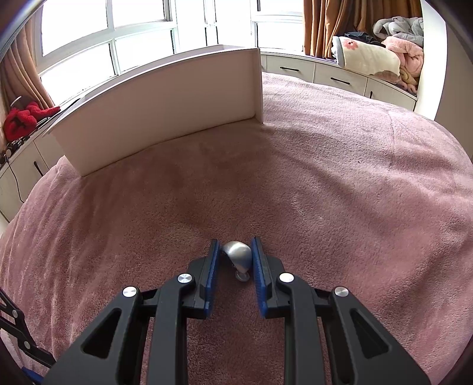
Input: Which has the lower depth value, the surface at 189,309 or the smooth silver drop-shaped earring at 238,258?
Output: the surface at 189,309
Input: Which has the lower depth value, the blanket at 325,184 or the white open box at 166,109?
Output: the blanket
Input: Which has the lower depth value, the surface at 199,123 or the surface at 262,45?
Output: the surface at 199,123
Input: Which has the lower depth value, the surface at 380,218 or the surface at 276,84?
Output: the surface at 380,218
